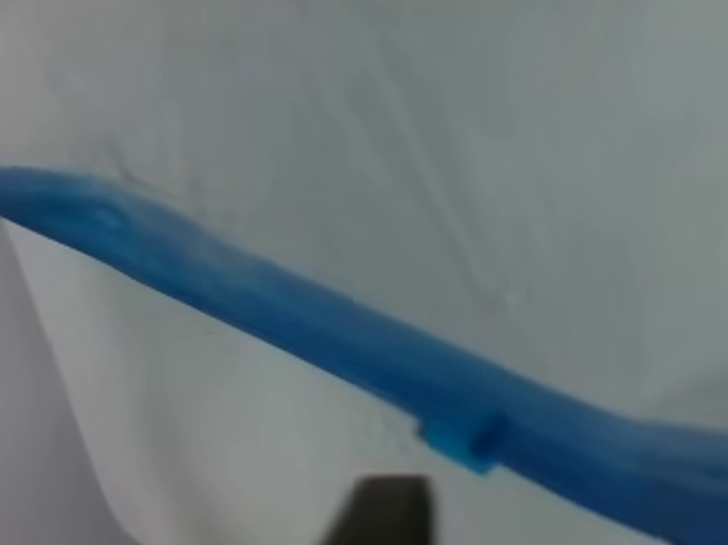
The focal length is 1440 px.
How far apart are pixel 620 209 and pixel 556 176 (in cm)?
2.1

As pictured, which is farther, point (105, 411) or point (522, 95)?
point (105, 411)

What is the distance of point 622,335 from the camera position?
12.66 inches

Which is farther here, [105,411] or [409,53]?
[105,411]

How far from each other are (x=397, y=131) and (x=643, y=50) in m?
0.11

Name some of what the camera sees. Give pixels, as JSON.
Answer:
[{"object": "strip", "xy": [342, 323]}]

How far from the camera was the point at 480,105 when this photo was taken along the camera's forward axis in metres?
0.33

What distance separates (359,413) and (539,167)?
17.0cm

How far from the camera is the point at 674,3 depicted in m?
0.26

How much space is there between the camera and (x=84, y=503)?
947 millimetres

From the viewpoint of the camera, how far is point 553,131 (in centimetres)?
31.2

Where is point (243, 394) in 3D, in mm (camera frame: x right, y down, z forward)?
(-45, 46, 559)

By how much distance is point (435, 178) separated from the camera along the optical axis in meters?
0.36

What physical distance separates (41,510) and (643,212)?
0.71m

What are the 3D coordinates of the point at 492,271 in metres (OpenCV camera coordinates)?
(0.032, 0.000, 0.359)

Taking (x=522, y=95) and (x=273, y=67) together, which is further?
(x=273, y=67)

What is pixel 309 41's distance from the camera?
397 mm

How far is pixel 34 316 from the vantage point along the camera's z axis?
0.89 metres
